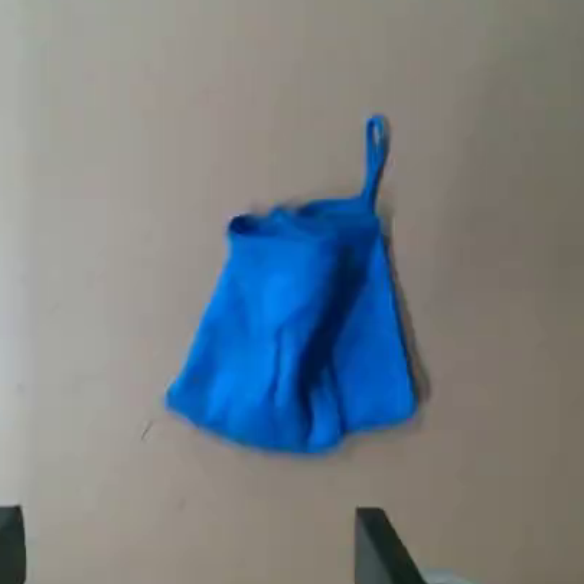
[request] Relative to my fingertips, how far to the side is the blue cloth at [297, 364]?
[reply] 2.0 inches right
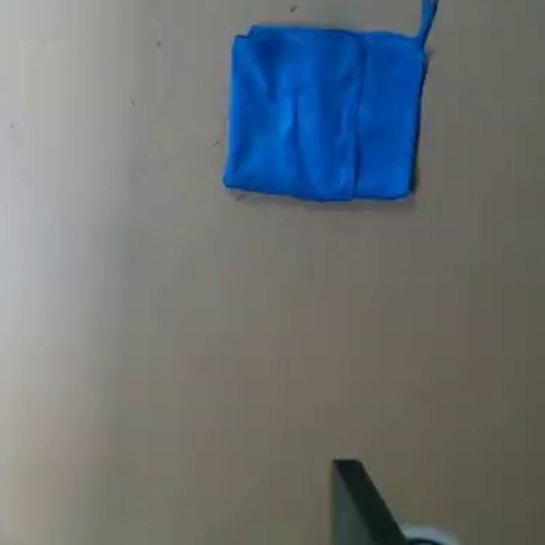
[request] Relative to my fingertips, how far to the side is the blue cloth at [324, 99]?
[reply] 4.7 inches right
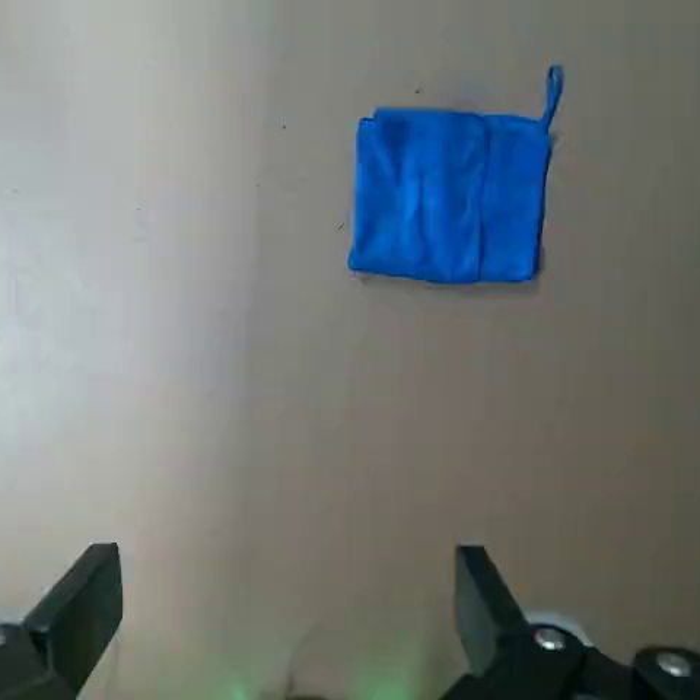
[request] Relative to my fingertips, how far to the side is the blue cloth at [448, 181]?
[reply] 4.7 inches right
